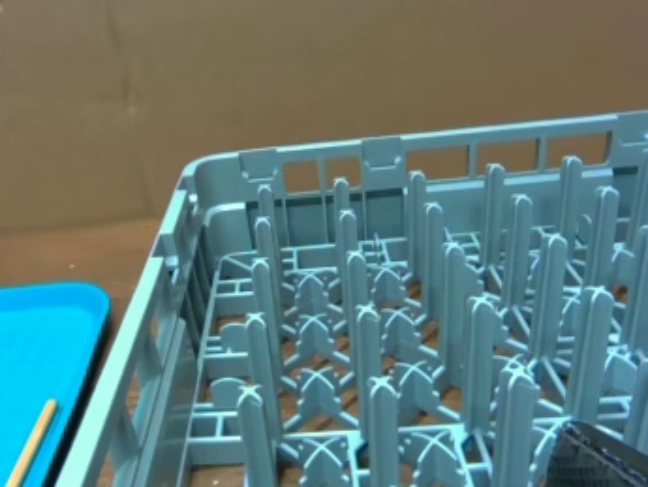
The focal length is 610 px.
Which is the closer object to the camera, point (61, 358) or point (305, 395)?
point (305, 395)

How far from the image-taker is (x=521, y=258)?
0.414m

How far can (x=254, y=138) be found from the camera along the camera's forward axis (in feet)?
1.999

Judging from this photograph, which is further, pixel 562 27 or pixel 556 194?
pixel 562 27

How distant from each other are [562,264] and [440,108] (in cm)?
30.1

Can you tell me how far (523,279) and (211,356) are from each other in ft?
0.693

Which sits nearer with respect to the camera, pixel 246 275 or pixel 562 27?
pixel 246 275

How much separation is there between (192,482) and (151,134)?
380mm

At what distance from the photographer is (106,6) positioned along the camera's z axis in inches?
21.20

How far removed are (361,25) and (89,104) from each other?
274mm

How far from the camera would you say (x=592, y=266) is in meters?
0.427

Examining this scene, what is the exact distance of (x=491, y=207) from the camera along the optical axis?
0.471 meters

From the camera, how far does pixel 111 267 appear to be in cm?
51.9

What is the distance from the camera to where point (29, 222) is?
2.016 feet

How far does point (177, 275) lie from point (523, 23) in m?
0.416

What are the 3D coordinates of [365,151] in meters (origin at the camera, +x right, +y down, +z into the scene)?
(0.031, -0.072, 0.484)

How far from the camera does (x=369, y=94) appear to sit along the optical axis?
1.973ft

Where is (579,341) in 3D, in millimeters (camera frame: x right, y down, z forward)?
(125, 48, 317)

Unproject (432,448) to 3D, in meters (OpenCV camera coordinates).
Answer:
(0.051, 0.097, 0.299)

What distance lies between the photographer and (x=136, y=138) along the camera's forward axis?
0.598m

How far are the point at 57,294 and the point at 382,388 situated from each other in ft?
1.078

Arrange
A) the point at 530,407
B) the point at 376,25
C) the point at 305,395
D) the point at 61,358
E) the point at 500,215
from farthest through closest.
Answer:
1. the point at 376,25
2. the point at 500,215
3. the point at 61,358
4. the point at 305,395
5. the point at 530,407

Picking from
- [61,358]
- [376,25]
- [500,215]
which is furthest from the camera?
[376,25]
